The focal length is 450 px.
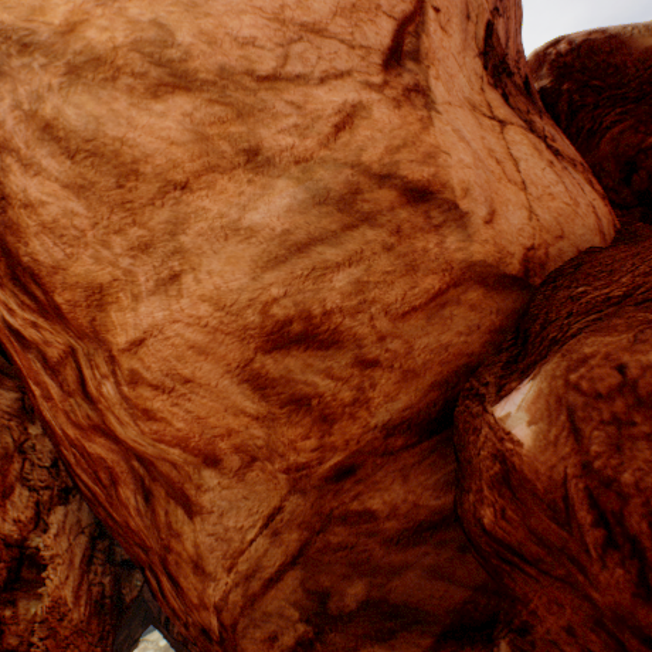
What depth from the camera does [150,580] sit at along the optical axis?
39.1 ft

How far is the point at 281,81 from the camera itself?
6.27 meters

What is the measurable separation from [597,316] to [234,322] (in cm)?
496

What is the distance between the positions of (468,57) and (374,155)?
397cm

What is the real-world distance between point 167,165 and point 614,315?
630 centimetres

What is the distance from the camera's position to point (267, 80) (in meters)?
6.18

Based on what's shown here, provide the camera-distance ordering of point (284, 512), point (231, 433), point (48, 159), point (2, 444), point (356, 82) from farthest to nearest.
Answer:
point (2, 444) → point (284, 512) → point (231, 433) → point (356, 82) → point (48, 159)

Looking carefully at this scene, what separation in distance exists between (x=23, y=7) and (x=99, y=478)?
8.62 metres

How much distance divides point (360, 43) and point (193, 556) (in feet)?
29.9

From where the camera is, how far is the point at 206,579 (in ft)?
27.6

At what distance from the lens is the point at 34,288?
7.14m

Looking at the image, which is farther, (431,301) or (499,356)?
(499,356)

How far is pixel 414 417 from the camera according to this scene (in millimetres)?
7640

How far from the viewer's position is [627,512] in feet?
17.7

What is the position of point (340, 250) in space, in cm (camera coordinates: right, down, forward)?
(20, -110, 635)

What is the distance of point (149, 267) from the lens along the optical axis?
6.48m

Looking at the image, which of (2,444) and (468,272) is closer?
(468,272)

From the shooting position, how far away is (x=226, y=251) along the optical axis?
6286 millimetres

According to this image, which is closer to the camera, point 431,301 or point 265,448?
point 431,301

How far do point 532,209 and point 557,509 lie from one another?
15.9 ft

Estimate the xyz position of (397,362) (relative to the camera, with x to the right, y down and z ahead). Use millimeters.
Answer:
(1101, 521, 7188)

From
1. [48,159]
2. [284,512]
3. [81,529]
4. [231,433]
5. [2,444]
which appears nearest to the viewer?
[48,159]

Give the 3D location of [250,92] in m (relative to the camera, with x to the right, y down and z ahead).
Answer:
(-1.09, -3.33, 6.10)
